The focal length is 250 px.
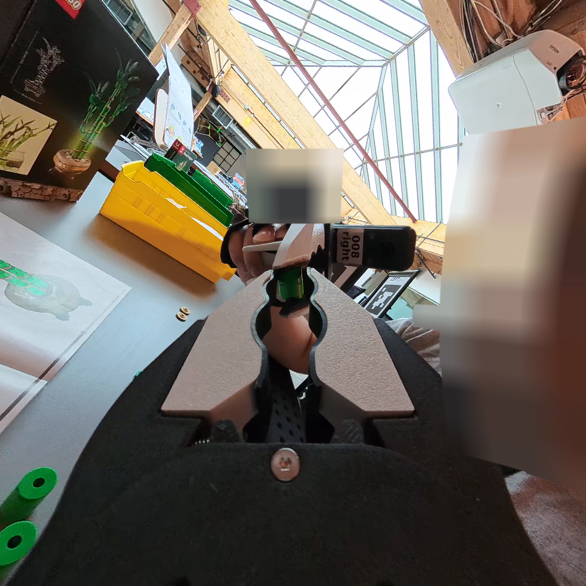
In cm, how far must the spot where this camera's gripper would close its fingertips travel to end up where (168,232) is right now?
46.4

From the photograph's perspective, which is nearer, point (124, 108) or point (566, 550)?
point (566, 550)

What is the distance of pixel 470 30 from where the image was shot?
5.996 feet

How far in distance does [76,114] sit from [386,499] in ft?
1.647

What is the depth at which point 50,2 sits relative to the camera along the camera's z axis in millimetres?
236

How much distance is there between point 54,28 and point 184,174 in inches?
28.33

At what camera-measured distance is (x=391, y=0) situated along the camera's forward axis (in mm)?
4199

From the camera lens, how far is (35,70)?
262 mm

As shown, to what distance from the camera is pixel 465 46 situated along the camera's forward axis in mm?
1912

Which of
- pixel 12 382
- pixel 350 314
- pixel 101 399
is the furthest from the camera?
pixel 101 399

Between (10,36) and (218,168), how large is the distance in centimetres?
432.6

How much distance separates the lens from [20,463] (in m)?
0.152

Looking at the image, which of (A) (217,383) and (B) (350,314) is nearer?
(A) (217,383)

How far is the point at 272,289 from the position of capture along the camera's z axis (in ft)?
0.401

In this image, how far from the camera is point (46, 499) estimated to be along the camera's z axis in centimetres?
14.8

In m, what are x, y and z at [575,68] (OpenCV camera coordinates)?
(1.590, -1.264, 1.384)

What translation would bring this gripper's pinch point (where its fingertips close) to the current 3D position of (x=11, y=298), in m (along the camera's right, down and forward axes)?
(-0.256, 0.019, 0.072)

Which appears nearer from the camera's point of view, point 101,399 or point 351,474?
point 351,474

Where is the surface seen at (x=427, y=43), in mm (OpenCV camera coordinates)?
(2379, -4430, 4360)

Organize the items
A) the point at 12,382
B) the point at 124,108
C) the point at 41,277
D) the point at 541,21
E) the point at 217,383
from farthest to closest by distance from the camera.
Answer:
1. the point at 541,21
2. the point at 124,108
3. the point at 41,277
4. the point at 12,382
5. the point at 217,383

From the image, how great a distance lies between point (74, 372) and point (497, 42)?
3056 mm

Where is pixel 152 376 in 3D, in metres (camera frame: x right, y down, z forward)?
(-0.042, 0.025, 0.073)

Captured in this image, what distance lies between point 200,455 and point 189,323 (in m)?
0.383

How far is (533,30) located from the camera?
188.9 centimetres

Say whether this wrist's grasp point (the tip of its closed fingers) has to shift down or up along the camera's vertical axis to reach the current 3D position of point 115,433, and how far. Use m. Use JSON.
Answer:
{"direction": "down", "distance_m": 0.048}

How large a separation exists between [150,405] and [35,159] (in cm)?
44.9

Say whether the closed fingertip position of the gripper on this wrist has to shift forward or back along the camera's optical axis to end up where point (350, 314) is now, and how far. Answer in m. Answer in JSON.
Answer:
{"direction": "back", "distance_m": 0.056}
